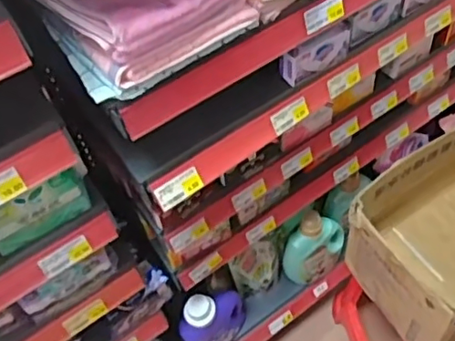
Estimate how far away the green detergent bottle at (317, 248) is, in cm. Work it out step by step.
Edges: (331, 219), (293, 283)
Real size ≈ 16.2 cm
Apparent size = sqrt((331 - 293)^2 + (283 - 219)^2) = 74 px
Focal length ≈ 580 px
Depth = focal length * real size / apparent size = 580 * 16.2 / 74 = 127.0 cm
